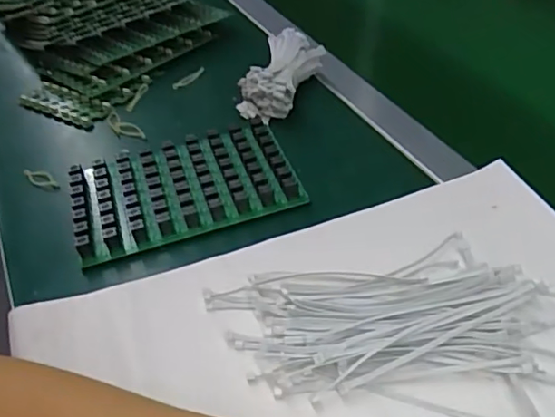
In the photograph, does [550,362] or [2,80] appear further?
[2,80]

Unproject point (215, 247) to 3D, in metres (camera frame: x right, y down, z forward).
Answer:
(-0.050, 0.032, 0.454)

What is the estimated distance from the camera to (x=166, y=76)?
64.8 centimetres

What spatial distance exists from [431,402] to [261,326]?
119 mm

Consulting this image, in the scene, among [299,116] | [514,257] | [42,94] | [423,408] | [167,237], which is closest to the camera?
[423,408]

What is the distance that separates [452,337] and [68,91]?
484mm

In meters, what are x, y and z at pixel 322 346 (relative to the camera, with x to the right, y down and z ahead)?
(0.028, 0.087, 0.360)

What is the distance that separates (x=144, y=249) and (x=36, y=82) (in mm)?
334

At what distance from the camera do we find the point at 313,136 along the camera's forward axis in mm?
554

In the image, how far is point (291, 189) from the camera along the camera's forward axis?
476 millimetres

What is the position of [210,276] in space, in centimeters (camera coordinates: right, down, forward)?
(-5.0, 5.1, 42.4)

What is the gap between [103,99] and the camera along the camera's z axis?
0.620m

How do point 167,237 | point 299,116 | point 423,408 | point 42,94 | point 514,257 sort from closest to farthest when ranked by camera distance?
point 423,408 → point 514,257 → point 167,237 → point 299,116 → point 42,94

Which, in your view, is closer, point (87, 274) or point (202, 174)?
point (87, 274)

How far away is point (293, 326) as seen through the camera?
38.2 cm

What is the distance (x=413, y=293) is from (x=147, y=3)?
1.715 ft

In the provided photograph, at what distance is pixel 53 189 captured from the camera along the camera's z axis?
0.529 meters

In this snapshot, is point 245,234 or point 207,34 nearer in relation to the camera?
point 245,234

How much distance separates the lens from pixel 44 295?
435mm

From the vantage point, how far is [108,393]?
1.010 feet

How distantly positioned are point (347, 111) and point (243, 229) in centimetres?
19.3

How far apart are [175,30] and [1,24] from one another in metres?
0.293

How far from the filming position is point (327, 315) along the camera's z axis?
382 millimetres
